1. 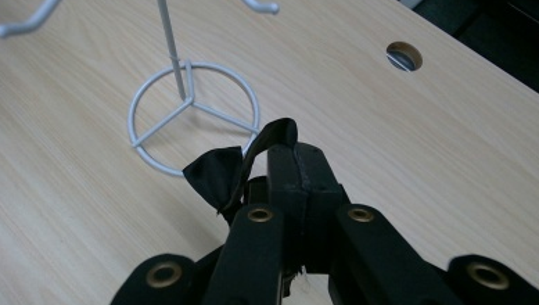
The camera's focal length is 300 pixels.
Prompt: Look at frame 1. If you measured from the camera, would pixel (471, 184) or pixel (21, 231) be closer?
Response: Pixel (21, 231), I think.

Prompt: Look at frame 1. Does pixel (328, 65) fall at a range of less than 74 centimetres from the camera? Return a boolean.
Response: True

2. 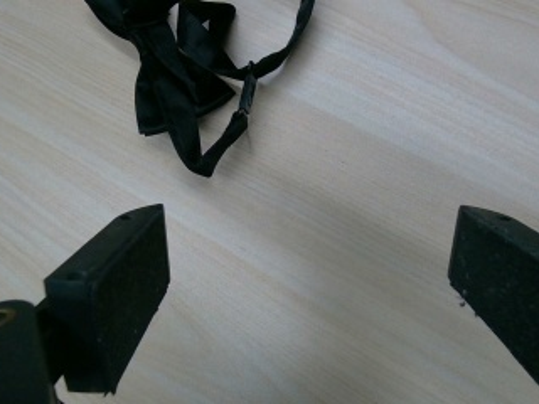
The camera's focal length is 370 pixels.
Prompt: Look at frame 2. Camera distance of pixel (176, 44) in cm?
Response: Somewhere near 17.0 centimetres.

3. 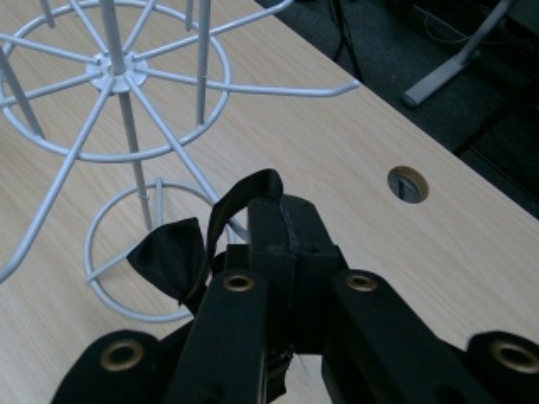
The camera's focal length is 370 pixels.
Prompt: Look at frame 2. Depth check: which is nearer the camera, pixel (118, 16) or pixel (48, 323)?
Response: That would be pixel (48, 323).

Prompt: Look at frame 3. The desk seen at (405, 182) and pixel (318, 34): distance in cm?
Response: Close to 124.5 centimetres.

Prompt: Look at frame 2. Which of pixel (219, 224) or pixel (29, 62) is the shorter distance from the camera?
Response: Pixel (219, 224) is closest.

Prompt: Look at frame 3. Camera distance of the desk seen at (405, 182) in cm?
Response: That's 44.2 centimetres.

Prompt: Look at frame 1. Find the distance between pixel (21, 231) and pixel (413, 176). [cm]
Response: Best guess: 37.9 centimetres.

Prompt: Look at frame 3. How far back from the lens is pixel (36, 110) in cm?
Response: The camera is 37.1 centimetres from pixel (36, 110).

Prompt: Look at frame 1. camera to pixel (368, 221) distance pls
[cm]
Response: 7.1 centimetres, roughly.

